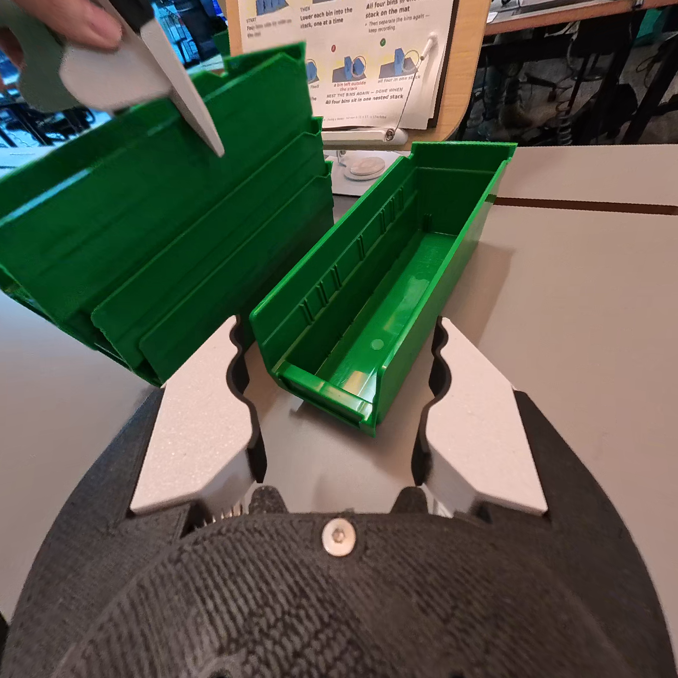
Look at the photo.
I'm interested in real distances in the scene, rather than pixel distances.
(1) I want to know how far the point at x=641, y=308 is from the point at x=72, y=509. Tell me briefly.
Solution: Roughly 38.7 centimeters.
(2) Between the point at x=354, y=505 and the point at x=319, y=123, what's the distance? Tell me briefly.
Solution: About 34.4 centimeters, straight-line.
(3) distance from the point at x=310, y=214 to the point at x=645, y=120? Tell me briefly.
Solution: Estimated: 193.8 centimeters.
(4) Work out whether the point at x=645, y=120 or the point at x=354, y=505 is the more distant one. Answer in a sentence.
Solution: That's the point at x=645, y=120.
(5) From this vantage point, how far off is the point at x=319, y=123? Tell me briefly.
Solution: Roughly 28.2 centimeters.
